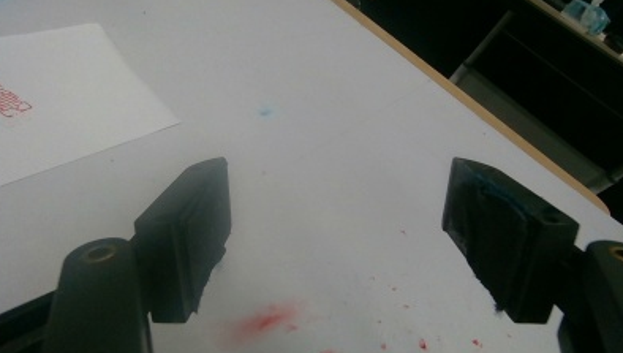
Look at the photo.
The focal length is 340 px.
### Assess if the surface at (606, 105) is at a larger distance from the camera than the surface at (135, 108).
Yes.

### Estimate depth: the surface at (83, 208). Reply in plain English.
Around 15.5 cm.

### Estimate the real-world distance between the surface at (135, 108) and the surface at (179, 333). Reply in plain English.
It comes to 13.3 cm.

### Does the surface at (179, 333) appear deeper in the image than the surface at (78, 260)?
Yes.

### I need to know which of the surface at (478, 129) and the surface at (177, 5) is farther from the camera. Reply in plain English.
That would be the surface at (478, 129).

